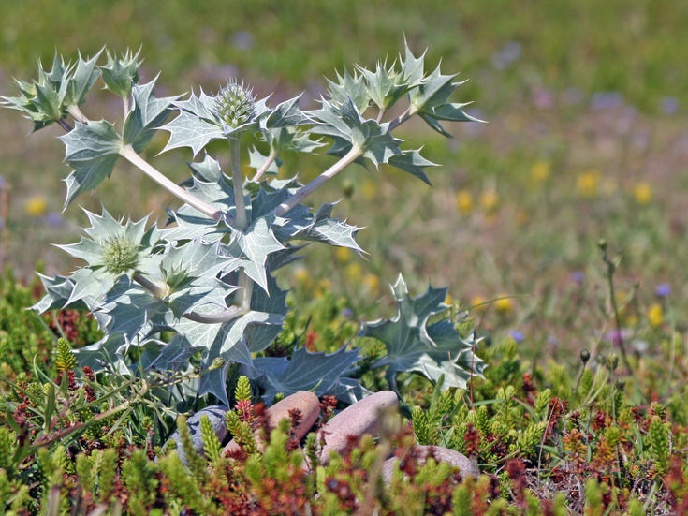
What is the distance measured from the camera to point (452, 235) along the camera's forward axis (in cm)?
549

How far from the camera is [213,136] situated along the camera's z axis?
1.84 metres

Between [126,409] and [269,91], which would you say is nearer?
[126,409]

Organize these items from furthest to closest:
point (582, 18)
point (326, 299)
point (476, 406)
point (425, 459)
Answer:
point (582, 18) > point (326, 299) > point (476, 406) > point (425, 459)

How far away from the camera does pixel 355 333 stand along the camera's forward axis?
10.3ft

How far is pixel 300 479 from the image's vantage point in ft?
5.56

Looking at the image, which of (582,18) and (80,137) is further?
(582,18)

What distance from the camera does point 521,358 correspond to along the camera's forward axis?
3.53 metres

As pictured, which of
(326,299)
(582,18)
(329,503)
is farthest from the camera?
(582,18)

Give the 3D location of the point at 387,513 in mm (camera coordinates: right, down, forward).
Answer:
(110, 638, 1711)

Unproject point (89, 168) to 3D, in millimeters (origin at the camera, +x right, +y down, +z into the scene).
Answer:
(-741, -262, 2005)

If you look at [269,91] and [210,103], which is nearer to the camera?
[210,103]

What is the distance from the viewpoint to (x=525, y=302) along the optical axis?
14.2ft

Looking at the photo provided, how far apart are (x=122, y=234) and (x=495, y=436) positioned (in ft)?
4.20

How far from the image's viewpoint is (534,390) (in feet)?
8.94

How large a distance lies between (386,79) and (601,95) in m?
7.80

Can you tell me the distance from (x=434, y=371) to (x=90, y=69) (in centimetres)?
148

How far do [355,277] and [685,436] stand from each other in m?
2.43

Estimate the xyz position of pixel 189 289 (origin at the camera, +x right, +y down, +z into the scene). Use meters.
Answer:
(-0.42, 0.09, 1.87)

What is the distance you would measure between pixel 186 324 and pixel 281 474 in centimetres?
59

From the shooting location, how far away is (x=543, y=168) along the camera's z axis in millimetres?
6560

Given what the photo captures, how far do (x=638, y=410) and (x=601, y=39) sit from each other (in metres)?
9.02

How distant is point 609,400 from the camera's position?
8.08 feet
